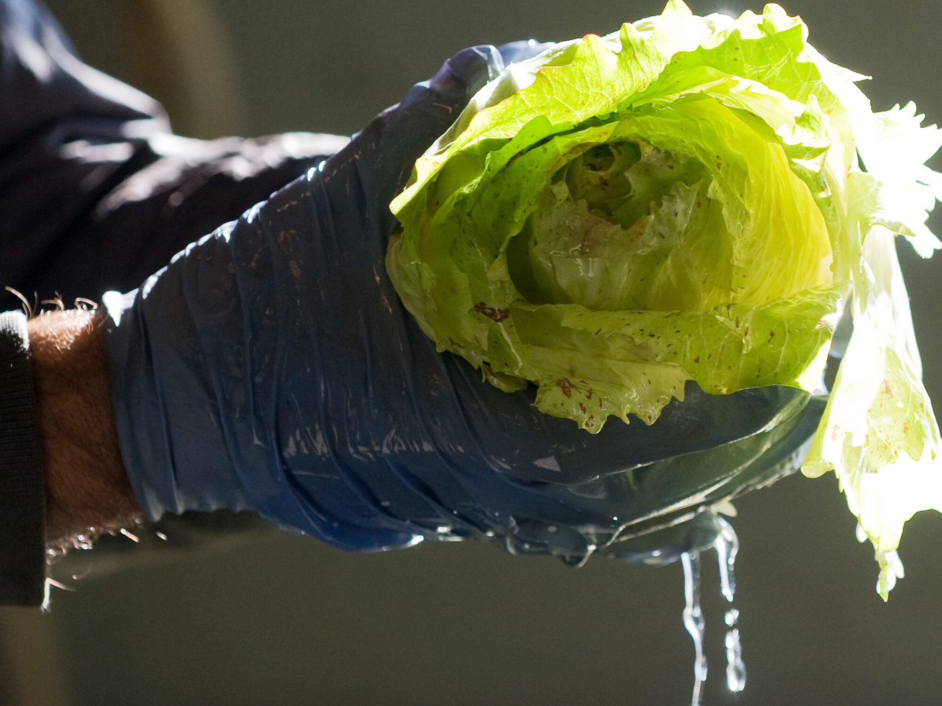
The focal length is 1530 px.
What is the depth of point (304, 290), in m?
0.44
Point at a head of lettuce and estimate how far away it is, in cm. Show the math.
Position in the image: (689, 244)
Endpoints: (440, 138), (915, 345)
Apparent size = sqrt((915 - 440)**2 + (345 - 138)**2) = 518 px
True size ~ 13.4 cm
Depth = focal length * true size / apparent size = 1530 * 13.4 / 518 = 39.6 cm
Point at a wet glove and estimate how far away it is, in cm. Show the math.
Position in the image: (379, 397)
Endpoints: (106, 296), (796, 464)
Apparent size = sqrt((796 - 106)**2 + (464 - 296)**2) = 710 px
True size ~ 20.4 cm
Depth = focal length * true size / apparent size = 1530 * 20.4 / 710 = 44.0 cm
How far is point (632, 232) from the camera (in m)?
0.39
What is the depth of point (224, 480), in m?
0.45
